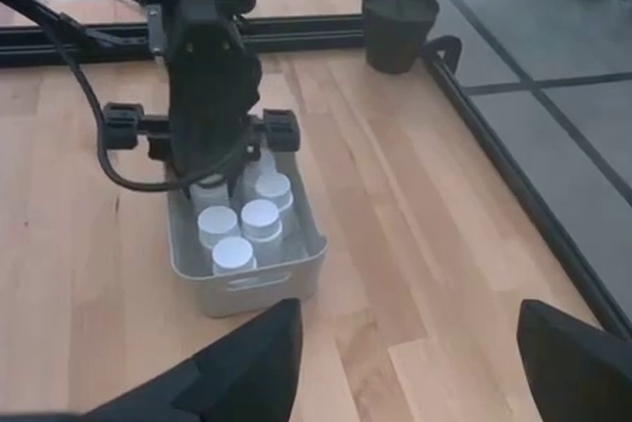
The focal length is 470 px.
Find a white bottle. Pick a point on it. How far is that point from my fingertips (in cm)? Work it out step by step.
Where the fingertips would meet: pixel (416, 326), depth ≈ 10.9 cm
White bottle: pixel (232, 253), depth ≈ 41.6 cm
Forward = object depth - fingertip depth = 41.6 - 10.9 = 30.7 cm
Right of the fingertips ≈ -13.5 cm
Down from the fingertips ≈ -1.3 cm
Straight-line distance = sqrt(forward^2 + right^2 + down^2) = sqrt(30.7^2 + (-13.5)^2 + (-1.3)^2) = 33.6 cm
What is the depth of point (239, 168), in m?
0.479
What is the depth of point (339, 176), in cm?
59.7
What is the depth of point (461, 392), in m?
0.446
